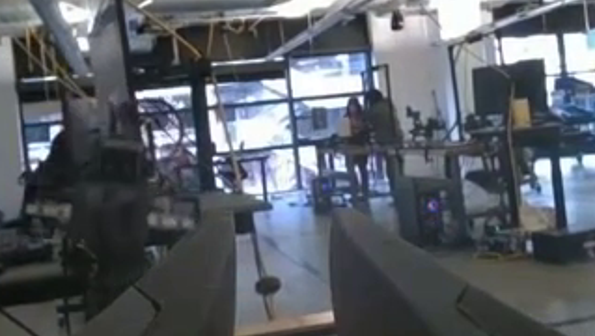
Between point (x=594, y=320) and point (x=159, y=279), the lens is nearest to point (x=159, y=279).
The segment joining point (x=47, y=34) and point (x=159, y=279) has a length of 5.59 m.
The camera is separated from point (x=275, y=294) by 1.49 m.
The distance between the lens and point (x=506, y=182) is 4.84 m.
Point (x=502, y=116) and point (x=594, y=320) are 1.81 m apart.
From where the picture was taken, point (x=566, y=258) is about 4.46 m away.
